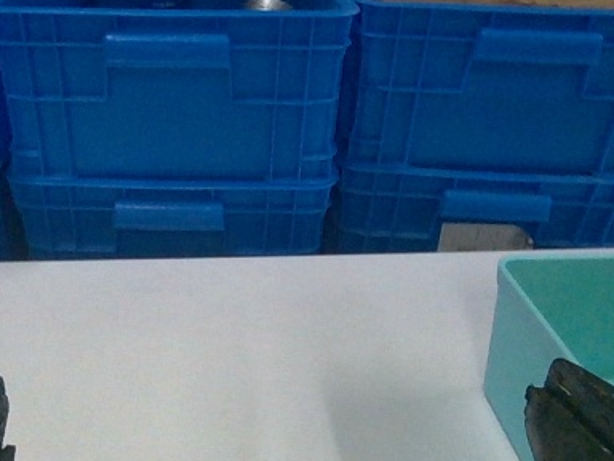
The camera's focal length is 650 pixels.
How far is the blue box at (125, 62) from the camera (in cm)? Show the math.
Real span ≈ 29.2 cm
Opposite edges: (0, 62), (341, 62)
Apparent span = 341 - 0 = 341 px
Distance from the camera = focal length · real span / apparent span = 650 · 29.2 / 341 = 55.7 cm
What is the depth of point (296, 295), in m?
0.54
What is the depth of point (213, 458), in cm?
39.9
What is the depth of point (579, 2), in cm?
65.0
